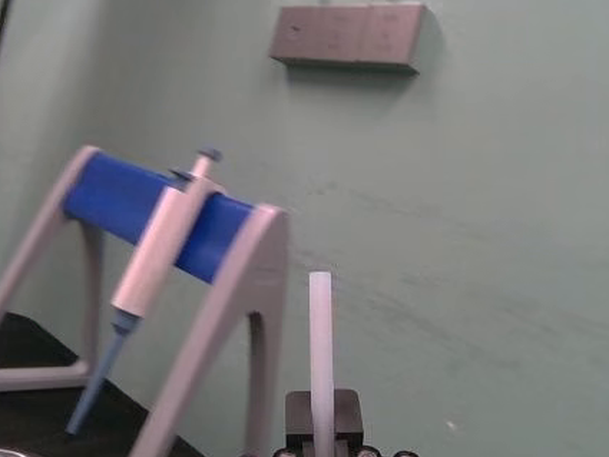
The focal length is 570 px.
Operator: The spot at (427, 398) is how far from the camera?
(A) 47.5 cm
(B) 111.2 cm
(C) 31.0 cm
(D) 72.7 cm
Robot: D
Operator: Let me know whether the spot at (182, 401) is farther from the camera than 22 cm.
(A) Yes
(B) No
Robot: A
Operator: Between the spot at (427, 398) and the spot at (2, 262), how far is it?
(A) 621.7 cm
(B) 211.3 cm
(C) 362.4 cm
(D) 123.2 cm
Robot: D
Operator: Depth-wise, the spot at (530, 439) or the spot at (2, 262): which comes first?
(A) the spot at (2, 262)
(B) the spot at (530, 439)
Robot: B
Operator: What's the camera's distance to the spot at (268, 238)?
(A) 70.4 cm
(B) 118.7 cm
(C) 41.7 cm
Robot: C
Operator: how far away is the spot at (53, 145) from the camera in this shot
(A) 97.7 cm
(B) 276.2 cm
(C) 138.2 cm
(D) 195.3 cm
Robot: C
